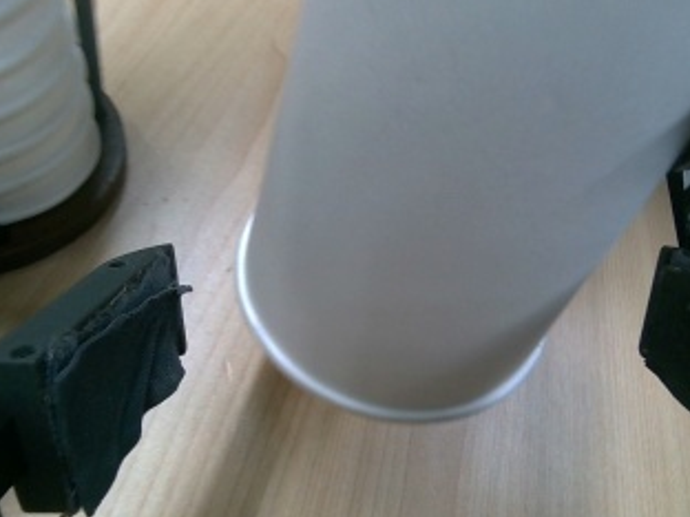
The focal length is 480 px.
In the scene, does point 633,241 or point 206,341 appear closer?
point 206,341

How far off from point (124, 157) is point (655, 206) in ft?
0.949

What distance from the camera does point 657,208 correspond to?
280mm

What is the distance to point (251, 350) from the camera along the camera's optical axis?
0.176m

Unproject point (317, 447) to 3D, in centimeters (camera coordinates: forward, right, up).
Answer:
(16.4, -0.9, -6.5)

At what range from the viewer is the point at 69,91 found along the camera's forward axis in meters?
0.157

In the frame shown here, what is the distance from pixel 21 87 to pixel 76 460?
117 mm

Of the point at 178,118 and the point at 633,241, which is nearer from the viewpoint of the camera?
the point at 178,118

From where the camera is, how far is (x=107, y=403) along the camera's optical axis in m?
0.071

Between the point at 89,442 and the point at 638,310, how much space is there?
24.6cm

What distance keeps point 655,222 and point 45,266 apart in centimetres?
30.6

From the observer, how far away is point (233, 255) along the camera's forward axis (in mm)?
194

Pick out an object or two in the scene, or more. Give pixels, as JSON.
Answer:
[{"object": "cup wall", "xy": [469, 191]}]

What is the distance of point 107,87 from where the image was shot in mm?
223

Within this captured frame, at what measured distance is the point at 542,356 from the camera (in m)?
0.206

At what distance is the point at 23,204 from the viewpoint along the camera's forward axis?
16.2cm

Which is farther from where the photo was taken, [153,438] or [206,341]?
[206,341]

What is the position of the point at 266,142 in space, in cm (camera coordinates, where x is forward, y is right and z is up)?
(22.9, -3.7, 5.5)
